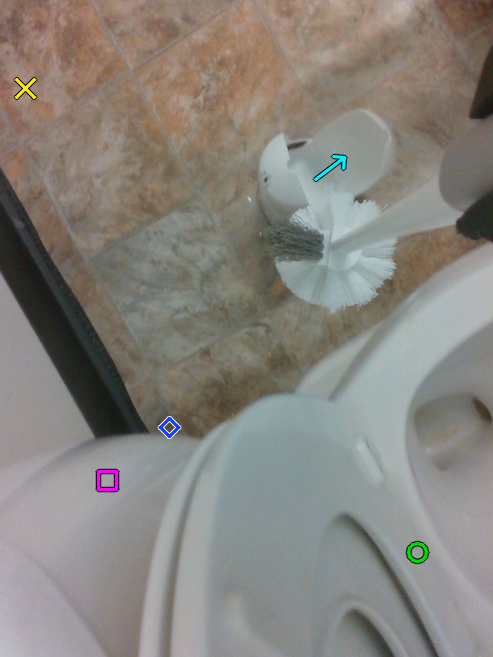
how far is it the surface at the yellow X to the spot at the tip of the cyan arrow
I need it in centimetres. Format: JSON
{"answer_cm": 50}
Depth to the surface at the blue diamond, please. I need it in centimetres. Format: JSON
{"answer_cm": 94}
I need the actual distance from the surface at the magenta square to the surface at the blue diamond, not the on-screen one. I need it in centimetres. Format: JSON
{"answer_cm": 54}
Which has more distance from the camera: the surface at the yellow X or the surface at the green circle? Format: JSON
{"answer": "surface at the yellow X"}
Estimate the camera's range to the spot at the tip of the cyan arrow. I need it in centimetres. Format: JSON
{"answer_cm": 77}
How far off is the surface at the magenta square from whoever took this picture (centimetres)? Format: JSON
{"answer_cm": 40}
